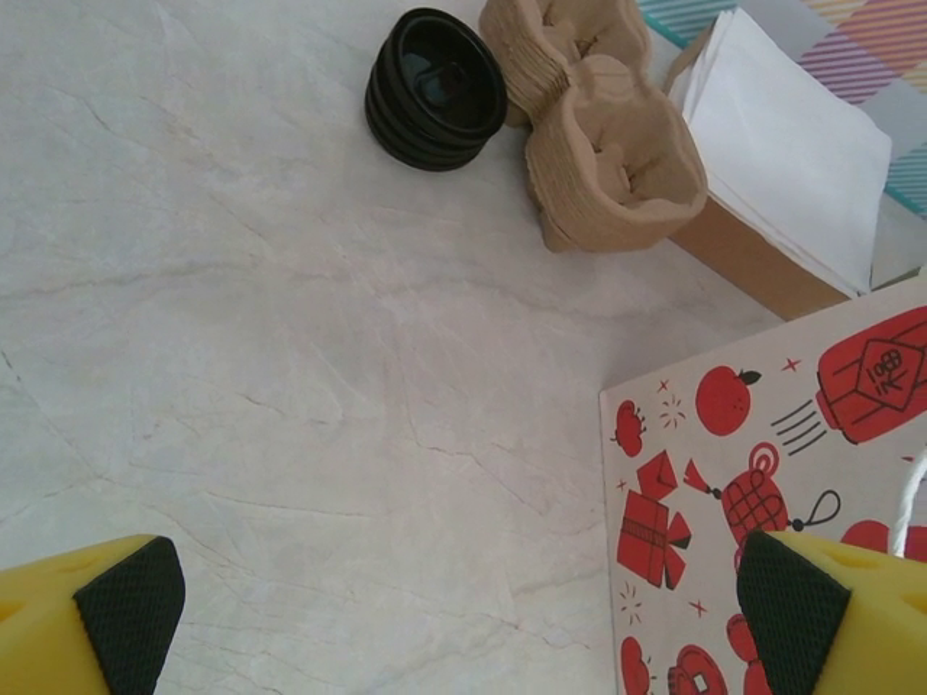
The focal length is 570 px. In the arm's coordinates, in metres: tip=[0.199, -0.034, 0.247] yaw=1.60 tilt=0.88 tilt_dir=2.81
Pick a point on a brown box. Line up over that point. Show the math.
Brown box: pixel (716, 238)
Spot straight below the gripper: (280, 559)
Offset right in the image ≈ 0.309 m
Offset up in the image ≈ 0.239 m
Image right, in the arm's axes = (cos(yaw), sin(yaw)) = (cos(1.60), sin(1.60)) = (-0.029, 1.000)
Image up, in the arm's axes = (-sin(yaw), cos(yaw)) = (-1.000, -0.029)
Move = offset right × image right + offset up × image up = 0.309 × (-0.029, 1.000) + 0.239 × (-1.000, -0.029) = (-0.248, 0.302) m
Target = tip + move = (0.199, -0.034) + (-0.248, 0.302) = (-0.049, 0.268) m
Length of the move = √((-0.248)² + 0.302²) = 0.391 m
Already lined up (within 0.02 m)? 0.391 ≥ 0.02, so no
